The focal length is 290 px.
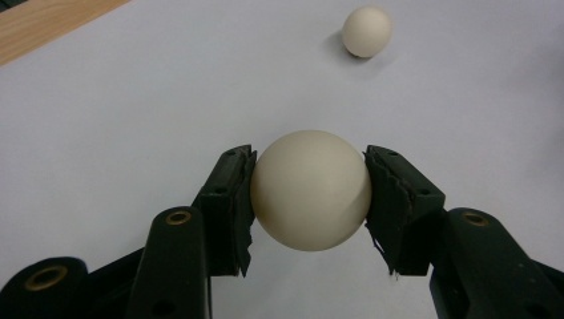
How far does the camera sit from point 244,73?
244mm

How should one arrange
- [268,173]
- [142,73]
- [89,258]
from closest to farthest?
[268,173], [89,258], [142,73]

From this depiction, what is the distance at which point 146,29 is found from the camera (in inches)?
10.29

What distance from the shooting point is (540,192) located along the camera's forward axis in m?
0.21

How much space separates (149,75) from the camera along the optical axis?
0.24m

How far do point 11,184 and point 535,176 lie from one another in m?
0.38

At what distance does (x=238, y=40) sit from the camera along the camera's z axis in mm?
260

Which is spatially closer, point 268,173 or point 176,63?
point 268,173

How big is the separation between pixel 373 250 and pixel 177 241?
0.511 ft

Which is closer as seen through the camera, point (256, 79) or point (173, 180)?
point (173, 180)

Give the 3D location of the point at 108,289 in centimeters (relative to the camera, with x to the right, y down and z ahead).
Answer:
(-3.9, 2.9, 6.4)

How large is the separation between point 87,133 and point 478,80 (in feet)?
1.06

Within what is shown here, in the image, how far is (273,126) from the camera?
0.22 m

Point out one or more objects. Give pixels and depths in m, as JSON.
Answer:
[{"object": "cream ball", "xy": [309, 190], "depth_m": 0.079}]

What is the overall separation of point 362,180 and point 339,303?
119 millimetres

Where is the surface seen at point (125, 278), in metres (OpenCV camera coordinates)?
(-0.036, 0.027, 0.066)

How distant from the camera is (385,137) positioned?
0.22 m

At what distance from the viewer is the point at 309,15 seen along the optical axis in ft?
0.91
